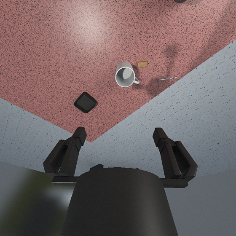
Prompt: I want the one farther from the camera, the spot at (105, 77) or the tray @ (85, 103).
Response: The tray @ (85, 103).

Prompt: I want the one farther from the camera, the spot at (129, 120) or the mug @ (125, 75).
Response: The spot at (129, 120).

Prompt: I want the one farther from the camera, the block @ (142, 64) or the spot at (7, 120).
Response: The spot at (7, 120).

